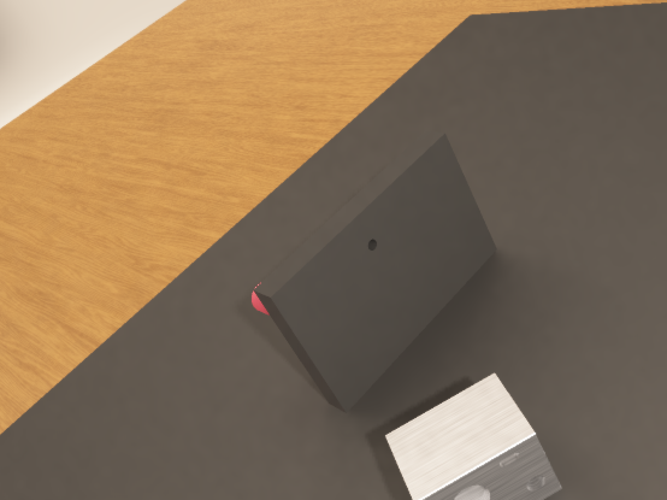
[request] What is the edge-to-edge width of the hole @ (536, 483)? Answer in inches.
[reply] approx. 0.4 in
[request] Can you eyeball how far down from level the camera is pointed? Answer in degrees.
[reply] approx. 31°
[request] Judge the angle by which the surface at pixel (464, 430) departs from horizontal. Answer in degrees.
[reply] approx. 0°
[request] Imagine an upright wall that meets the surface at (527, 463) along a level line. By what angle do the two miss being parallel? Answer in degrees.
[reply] approx. 0°
